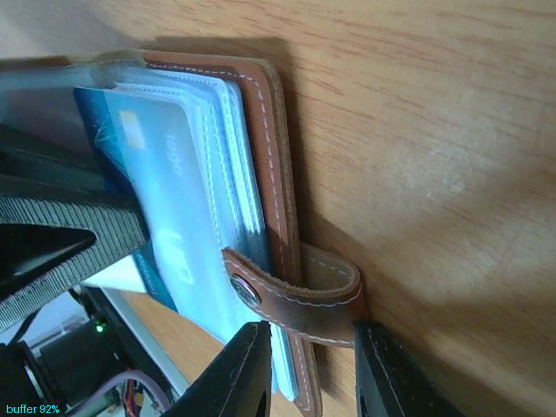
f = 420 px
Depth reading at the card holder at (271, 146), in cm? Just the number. 8.3
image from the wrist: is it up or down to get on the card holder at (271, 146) up
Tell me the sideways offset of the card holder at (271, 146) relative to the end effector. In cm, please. left: 0.8
